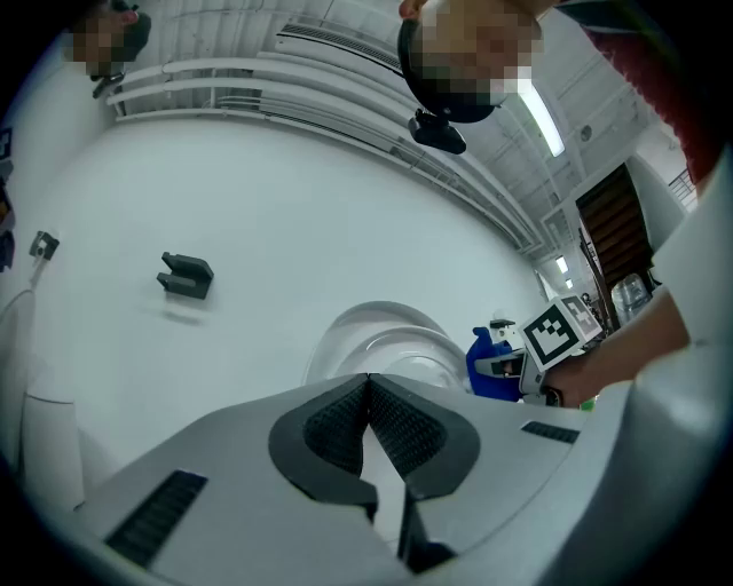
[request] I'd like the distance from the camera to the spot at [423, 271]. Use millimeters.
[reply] approximately 1015 mm
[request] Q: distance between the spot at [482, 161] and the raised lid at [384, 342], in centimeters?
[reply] approximately 278.5 cm
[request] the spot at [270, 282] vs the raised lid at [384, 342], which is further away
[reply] the spot at [270, 282]
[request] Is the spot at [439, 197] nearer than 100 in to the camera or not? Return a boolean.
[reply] true
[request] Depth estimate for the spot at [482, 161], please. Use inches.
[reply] approximately 67.9 in
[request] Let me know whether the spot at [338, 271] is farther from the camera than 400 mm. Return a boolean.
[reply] true
